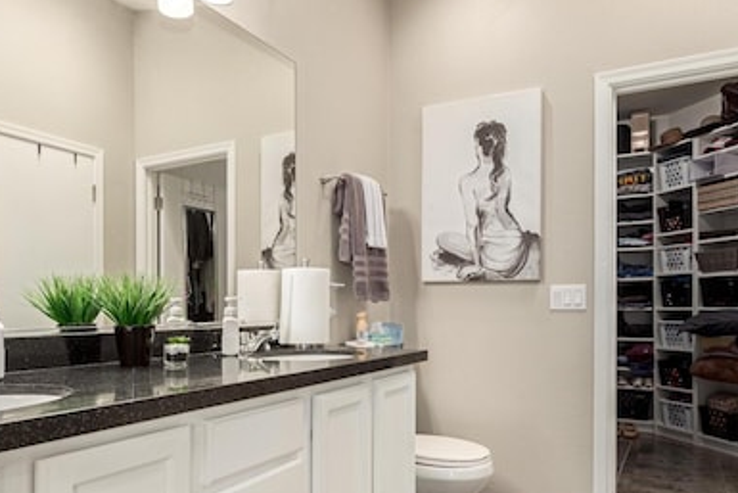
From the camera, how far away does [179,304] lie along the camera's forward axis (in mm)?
1913

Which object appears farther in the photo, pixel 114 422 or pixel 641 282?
pixel 641 282

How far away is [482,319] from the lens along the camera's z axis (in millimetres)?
2796

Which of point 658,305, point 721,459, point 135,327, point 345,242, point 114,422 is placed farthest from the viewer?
point 658,305

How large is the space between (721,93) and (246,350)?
3589 mm

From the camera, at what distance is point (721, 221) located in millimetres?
4269

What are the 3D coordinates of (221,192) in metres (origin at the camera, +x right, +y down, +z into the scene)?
(-0.51, -0.18, 2.06)

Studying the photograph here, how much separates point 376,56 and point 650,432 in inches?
138

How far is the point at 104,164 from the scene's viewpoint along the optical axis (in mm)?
1687

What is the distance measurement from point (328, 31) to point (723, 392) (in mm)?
3629

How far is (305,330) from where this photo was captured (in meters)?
2.13

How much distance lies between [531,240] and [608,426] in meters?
0.88

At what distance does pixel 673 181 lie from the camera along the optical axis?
441 cm

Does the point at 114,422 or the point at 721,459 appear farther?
the point at 721,459

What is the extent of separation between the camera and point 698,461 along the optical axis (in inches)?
147

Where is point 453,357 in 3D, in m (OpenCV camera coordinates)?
(0.41, 0.55, 2.86)

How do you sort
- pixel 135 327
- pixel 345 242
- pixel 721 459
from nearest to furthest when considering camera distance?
pixel 135 327, pixel 345 242, pixel 721 459

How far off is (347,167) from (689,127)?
123 inches

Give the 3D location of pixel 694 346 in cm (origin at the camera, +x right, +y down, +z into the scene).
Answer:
(239, 74, 426)

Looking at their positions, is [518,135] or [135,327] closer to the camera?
[135,327]

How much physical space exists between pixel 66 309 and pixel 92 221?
0.85 feet

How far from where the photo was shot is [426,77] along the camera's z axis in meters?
3.06

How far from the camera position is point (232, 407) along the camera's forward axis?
4.03ft
